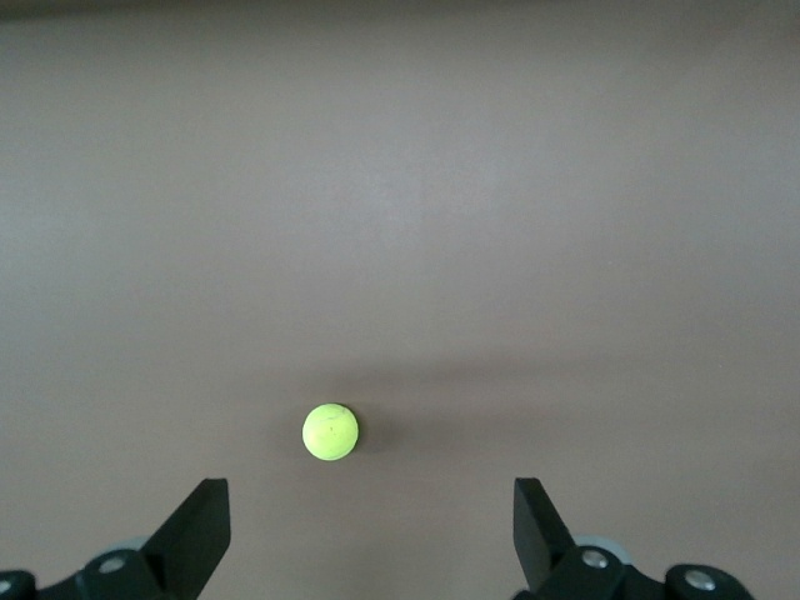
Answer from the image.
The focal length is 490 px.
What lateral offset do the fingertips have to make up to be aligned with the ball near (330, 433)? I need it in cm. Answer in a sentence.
Measured left/right from the fingertips, the ball near (330, 433) sits 7.6 cm left.

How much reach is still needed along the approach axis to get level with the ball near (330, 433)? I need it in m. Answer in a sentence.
The ball near (330, 433) lies ahead of the gripper tips, along the gripper axis, by 0.390 m.

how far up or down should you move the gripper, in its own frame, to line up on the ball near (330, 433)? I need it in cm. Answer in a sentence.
In the gripper frame, the vertical correction needed to align with the ball near (330, 433) is 12.1 cm down.

